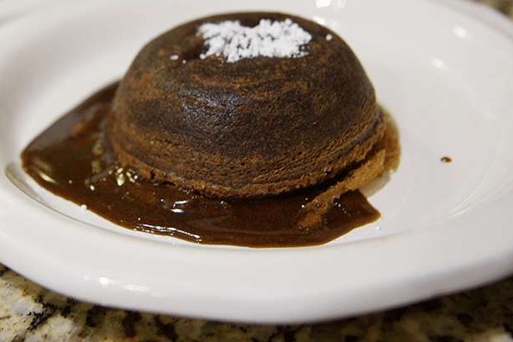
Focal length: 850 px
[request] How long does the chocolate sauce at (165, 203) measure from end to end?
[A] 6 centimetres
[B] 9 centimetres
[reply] B
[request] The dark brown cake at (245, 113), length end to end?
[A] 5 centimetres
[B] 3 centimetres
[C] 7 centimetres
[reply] C
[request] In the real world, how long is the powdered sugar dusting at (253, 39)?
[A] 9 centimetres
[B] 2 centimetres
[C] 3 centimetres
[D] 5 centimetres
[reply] C
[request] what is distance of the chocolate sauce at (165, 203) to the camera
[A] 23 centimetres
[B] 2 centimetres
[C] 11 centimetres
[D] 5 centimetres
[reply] A
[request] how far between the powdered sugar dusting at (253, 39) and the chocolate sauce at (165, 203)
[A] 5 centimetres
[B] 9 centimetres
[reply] A
